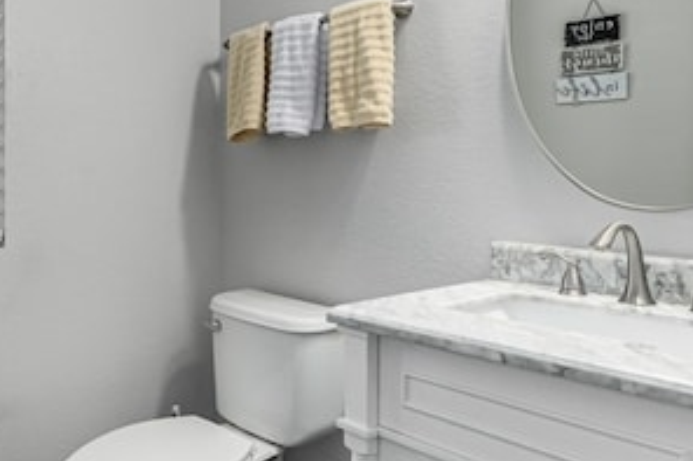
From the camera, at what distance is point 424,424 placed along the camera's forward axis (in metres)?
1.11

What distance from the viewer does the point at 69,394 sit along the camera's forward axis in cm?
175

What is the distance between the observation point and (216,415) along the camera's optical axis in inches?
83.8

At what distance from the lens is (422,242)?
162cm

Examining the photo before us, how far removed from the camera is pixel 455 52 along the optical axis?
153 cm

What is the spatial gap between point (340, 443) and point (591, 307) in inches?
32.5

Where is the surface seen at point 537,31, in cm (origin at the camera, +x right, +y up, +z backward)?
(37, 40, -142)

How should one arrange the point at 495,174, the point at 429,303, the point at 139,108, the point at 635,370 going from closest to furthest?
the point at 635,370
the point at 429,303
the point at 495,174
the point at 139,108

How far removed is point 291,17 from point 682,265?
1037mm

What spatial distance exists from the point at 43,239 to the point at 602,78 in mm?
1329

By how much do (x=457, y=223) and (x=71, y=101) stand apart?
3.38ft

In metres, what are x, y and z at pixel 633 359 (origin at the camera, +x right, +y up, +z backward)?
(0.34, -0.15, -0.94)

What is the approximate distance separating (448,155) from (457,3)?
335 mm

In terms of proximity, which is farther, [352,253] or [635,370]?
[352,253]

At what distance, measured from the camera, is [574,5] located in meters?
1.38

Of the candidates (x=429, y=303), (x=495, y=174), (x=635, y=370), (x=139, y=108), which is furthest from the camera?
(x=139, y=108)

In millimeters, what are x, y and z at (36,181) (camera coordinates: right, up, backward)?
(-807, 126, -1624)

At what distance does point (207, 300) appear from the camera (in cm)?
209

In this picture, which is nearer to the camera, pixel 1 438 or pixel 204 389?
pixel 1 438

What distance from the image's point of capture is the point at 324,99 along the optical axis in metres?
1.67

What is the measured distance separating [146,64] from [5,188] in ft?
1.82

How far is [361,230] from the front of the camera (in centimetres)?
173

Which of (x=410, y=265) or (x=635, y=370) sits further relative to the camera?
(x=410, y=265)
